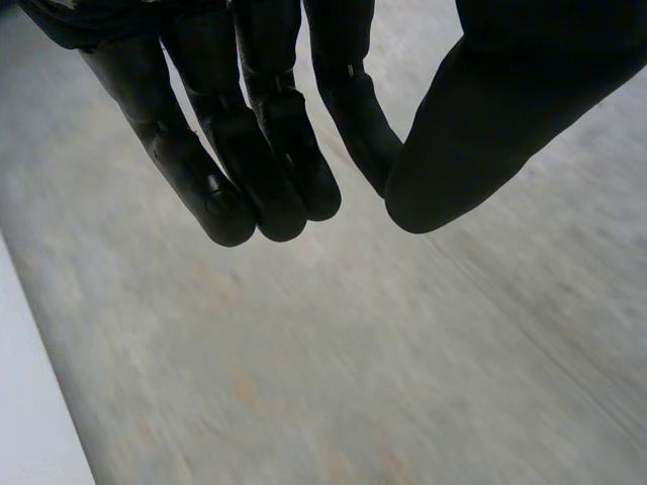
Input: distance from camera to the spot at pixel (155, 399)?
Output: I'd say 55.2 centimeters.
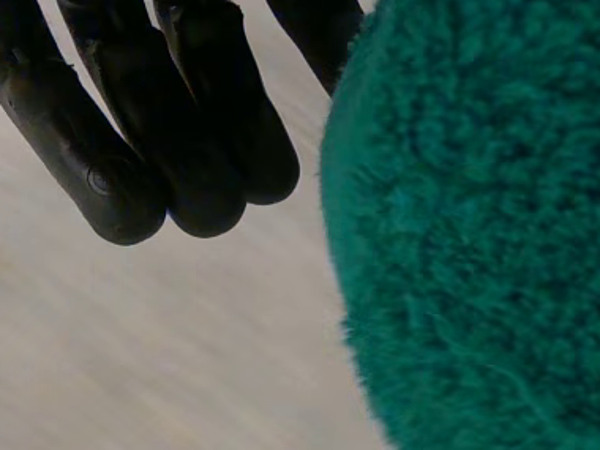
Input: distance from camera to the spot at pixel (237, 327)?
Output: I'd say 51.6 centimeters.
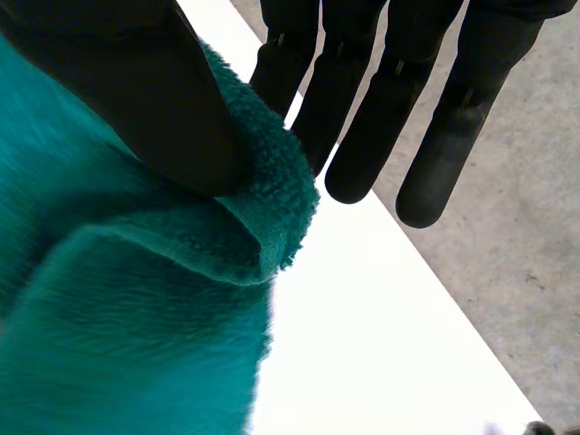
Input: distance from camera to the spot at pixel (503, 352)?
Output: I'd say 57.2 centimeters.
